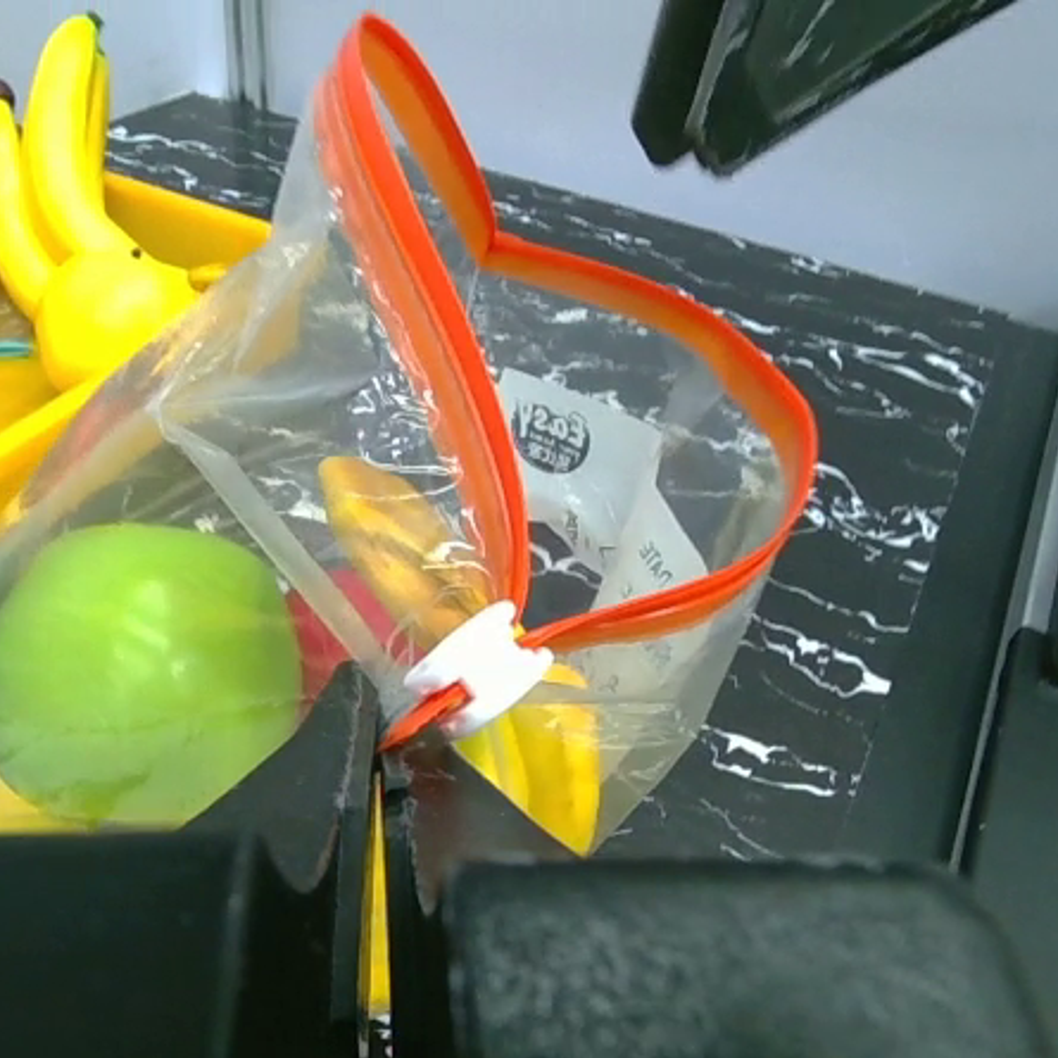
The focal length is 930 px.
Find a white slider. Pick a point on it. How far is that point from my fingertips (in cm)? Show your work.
Where the fingertips would meet: at (381, 700), depth ~ 14.9 cm
White slider: at (479, 674), depth ~ 10.3 cm
Ahead = object depth - fingertip depth = 10.3 - 14.9 = -4.6 cm
Right of the fingertips ~ 1.1 cm
Down from the fingertips ~ -0.9 cm
Straight-line distance = sqrt(ahead**2 + right**2 + down**2) = sqrt((-4.6)**2 + 1.1**2 + (-0.9)**2) = 4.8 cm
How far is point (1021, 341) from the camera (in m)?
0.583
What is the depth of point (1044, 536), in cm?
43.7
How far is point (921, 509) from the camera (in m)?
0.454
